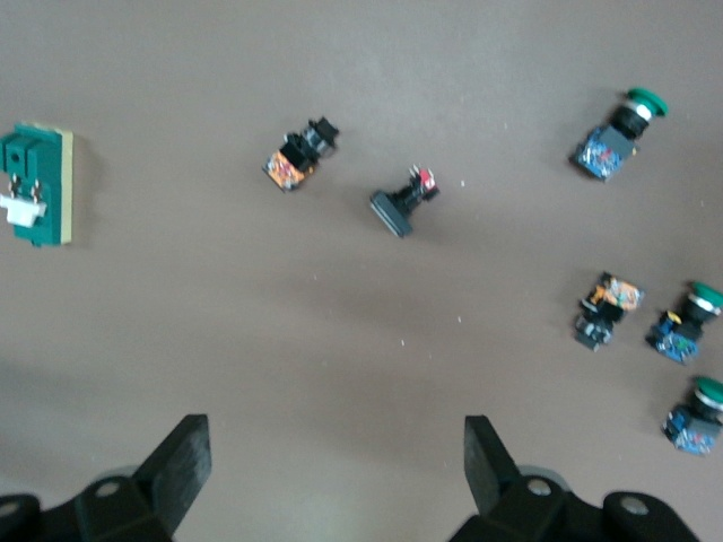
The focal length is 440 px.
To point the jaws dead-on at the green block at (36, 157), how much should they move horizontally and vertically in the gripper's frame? 30.2 cm to the left and 14.0 cm up.
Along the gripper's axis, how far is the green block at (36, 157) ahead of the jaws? Around 27.4 cm.
